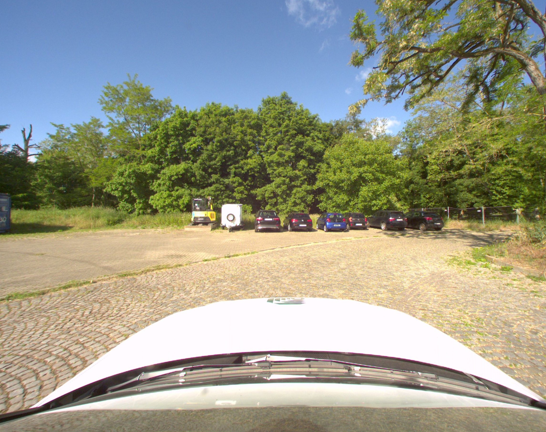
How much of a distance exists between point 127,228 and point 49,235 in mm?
5049

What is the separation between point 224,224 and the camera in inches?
696

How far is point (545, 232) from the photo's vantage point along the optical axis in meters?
6.39

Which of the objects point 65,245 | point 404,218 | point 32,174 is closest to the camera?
point 65,245

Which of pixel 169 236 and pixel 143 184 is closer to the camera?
pixel 169 236

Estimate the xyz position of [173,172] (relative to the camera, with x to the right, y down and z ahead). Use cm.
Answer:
(-1146, -494, 2701)

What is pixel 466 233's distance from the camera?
627 inches

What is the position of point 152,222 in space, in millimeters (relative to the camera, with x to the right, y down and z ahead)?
(-10768, 528, 21160)

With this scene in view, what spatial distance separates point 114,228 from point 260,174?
20.4 m

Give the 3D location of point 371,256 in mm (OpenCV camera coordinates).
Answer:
(3355, 1357, 7752)

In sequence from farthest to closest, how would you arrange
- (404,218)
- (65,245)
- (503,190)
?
(503,190)
(404,218)
(65,245)

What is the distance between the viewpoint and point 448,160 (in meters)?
37.5

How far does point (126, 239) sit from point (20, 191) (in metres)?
26.4

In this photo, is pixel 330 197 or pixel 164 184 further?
pixel 330 197

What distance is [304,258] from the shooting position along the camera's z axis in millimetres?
7394

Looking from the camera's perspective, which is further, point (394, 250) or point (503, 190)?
point (503, 190)

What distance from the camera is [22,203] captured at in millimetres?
26094

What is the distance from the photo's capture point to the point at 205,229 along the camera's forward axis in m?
17.8

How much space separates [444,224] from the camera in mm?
18313

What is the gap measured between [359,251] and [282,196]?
21.5 m

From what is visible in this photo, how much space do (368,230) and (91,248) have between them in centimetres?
1740

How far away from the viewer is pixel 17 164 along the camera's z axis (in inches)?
1094

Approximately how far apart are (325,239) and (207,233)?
8231 millimetres
